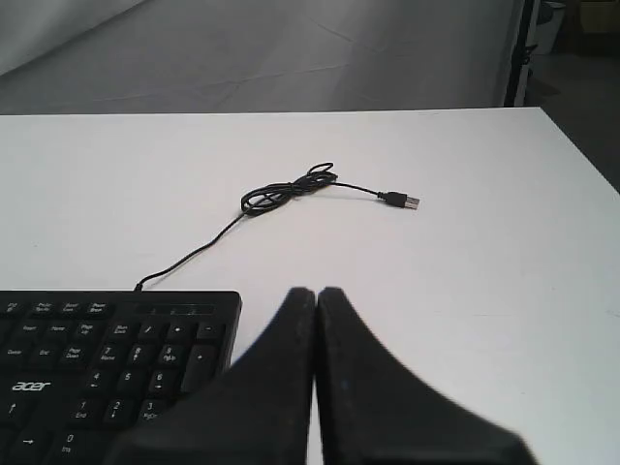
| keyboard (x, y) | (106, 357) |
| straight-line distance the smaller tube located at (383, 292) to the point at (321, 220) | no smaller tube in view |
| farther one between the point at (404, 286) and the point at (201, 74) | the point at (201, 74) |
